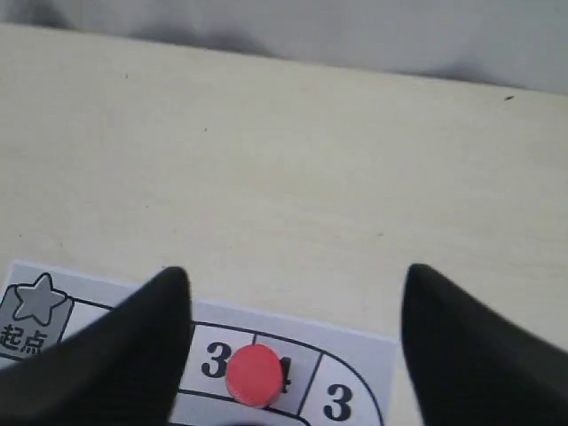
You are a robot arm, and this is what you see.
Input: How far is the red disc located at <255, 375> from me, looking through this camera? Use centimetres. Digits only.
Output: 25.5
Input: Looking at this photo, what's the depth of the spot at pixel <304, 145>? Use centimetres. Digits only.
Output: 37.6
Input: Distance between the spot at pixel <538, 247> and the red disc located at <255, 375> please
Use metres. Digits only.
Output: 0.234
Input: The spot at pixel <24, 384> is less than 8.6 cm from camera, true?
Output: Yes
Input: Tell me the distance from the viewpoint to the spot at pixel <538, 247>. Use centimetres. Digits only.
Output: 33.5
